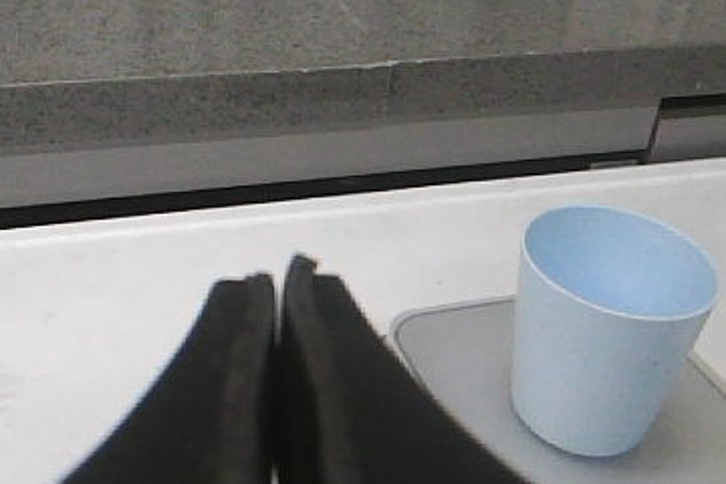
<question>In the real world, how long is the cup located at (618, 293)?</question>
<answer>9.9 cm.</answer>
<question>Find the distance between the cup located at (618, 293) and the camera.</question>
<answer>41.2 cm.</answer>
